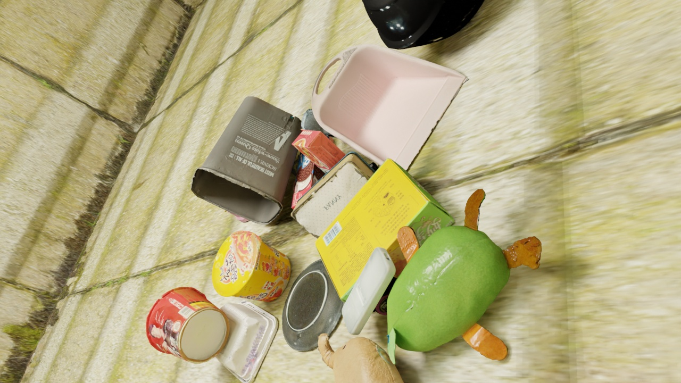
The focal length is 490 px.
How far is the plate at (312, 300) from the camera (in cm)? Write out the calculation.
Edge pixels: (314, 261), (313, 349)
Actual size across the line of sight ~ 16.2 cm
Size in the image = sqrt((314 - 313)**2 + (349 - 261)**2) = 88 px
Distance = focal length * actual size / size in the image = 490 * 16.2 / 88 = 90.2 cm
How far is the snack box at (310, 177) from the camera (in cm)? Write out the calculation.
Edge pixels: (321, 170), (291, 207)
Actual size across the line of sight ~ 10.6 cm
Size in the image = sqrt((321 - 291)**2 + (207 - 170)**2) = 48 px
Distance = focal length * actual size / size in the image = 490 * 10.6 / 48 = 108.2 cm
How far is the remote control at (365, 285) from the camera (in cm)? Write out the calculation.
Edge pixels: (389, 254), (346, 327)
Actual size across the line of sight ~ 12.4 cm
Size in the image = sqrt((389 - 346)**2 + (327 - 254)**2) = 85 px
Distance = focal length * actual size / size in the image = 490 * 12.4 / 85 = 71.5 cm
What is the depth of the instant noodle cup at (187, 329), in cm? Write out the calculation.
Edge pixels: (146, 325), (229, 325)
Actual size across the line of sight ~ 16.2 cm
Size in the image = 229 - 146 = 83 px
Distance = focal length * actual size / size in the image = 490 * 16.2 / 83 = 95.6 cm
